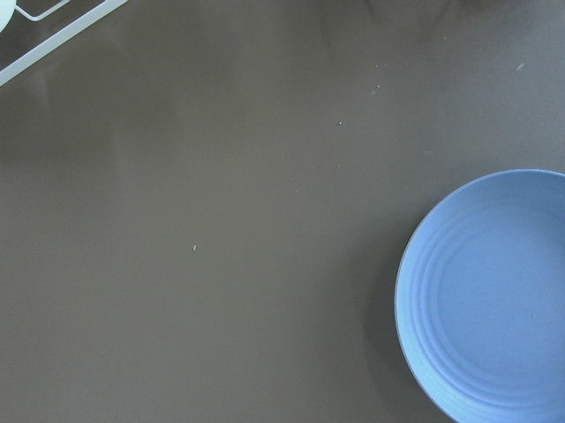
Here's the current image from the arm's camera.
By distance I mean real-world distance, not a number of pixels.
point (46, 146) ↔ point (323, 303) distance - 29 cm.
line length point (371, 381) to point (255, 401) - 10 cm.
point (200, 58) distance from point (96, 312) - 25 cm.
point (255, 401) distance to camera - 36 cm.
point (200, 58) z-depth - 38 cm.
